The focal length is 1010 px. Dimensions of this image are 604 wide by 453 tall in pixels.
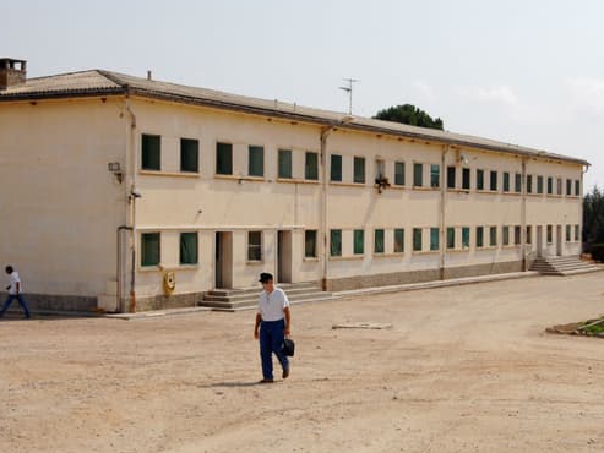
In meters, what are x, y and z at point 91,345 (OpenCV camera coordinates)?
(-4.35, 2.47, 20.88)

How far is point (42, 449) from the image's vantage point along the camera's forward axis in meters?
11.4

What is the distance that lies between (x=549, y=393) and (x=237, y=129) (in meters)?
18.3

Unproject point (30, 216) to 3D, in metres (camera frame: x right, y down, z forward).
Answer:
(-7.70, -0.29, 28.72)

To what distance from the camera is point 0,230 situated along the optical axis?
29214 mm

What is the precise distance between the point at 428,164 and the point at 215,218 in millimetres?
15845

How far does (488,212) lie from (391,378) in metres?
34.0

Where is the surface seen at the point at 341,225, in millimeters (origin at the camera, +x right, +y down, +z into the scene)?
(1458, -22, 37390)

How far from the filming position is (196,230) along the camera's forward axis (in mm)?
29805

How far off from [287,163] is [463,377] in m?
18.3

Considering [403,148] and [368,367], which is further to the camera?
[403,148]

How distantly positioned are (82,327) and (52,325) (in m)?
1.01

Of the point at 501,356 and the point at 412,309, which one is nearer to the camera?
the point at 501,356

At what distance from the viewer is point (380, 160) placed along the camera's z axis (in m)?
40.2

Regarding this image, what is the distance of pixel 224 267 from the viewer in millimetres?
31491

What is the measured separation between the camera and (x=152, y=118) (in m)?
28.2

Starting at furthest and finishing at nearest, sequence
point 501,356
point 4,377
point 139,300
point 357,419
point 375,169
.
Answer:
point 375,169 → point 139,300 → point 501,356 → point 4,377 → point 357,419

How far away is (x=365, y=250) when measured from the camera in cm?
3898

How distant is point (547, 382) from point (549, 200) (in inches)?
1710

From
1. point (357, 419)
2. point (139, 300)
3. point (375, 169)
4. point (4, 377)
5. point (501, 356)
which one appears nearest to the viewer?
point (357, 419)

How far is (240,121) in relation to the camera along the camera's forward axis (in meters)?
31.9

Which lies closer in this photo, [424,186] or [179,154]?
[179,154]

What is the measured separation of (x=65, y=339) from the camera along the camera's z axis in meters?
21.9
